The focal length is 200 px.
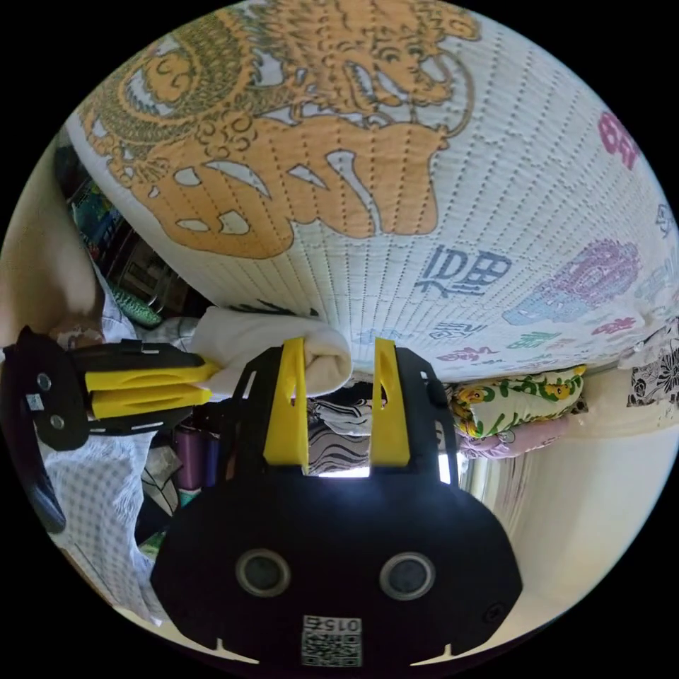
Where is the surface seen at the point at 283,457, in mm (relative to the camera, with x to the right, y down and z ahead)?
(-19, 38, 60)

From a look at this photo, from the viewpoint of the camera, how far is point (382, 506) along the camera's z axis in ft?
0.137

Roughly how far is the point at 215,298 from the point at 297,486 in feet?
0.816

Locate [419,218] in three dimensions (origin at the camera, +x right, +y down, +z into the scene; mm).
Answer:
(47, -73, 95)

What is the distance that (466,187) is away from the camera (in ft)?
0.225

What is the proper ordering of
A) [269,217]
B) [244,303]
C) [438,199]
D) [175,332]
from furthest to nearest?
[175,332]
[244,303]
[269,217]
[438,199]

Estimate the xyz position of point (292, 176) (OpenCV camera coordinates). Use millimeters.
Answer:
(-23, -85, 77)

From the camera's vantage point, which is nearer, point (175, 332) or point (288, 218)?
point (288, 218)

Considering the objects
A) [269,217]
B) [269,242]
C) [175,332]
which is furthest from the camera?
[175,332]

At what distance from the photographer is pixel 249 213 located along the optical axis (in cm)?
10.1

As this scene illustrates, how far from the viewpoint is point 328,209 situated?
97mm

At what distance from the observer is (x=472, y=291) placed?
15.9 centimetres

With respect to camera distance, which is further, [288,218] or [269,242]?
[269,242]

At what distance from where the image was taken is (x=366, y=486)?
0.153ft

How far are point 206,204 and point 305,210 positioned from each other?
6.4cm

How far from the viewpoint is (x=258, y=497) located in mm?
43

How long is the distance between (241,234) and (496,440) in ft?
4.791

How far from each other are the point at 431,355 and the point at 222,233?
0.420m

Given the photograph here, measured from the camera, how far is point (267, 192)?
8.6cm

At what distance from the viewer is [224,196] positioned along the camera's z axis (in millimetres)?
86

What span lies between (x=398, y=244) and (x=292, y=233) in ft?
0.234

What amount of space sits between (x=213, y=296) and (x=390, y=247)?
8.41 inches

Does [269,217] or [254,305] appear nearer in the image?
[269,217]
